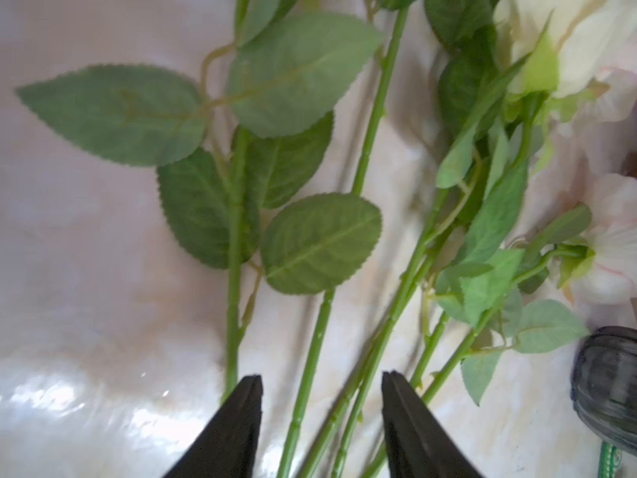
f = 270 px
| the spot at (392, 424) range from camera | 8.3 cm |
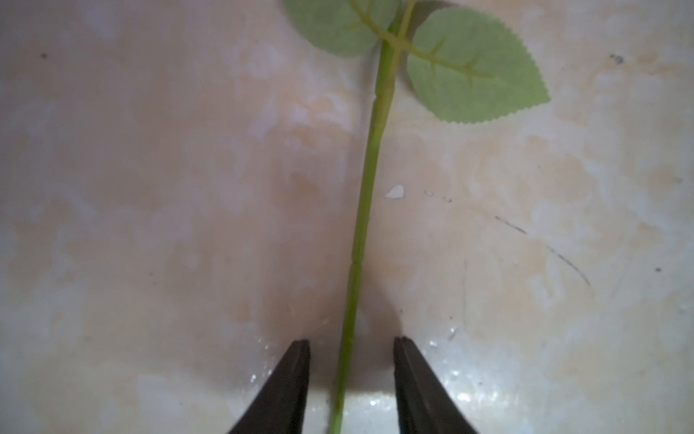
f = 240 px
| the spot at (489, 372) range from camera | 10.0 cm |
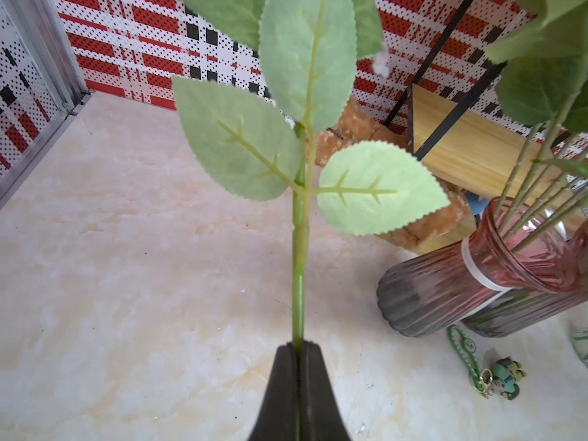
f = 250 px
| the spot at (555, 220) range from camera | 21.2 cm |
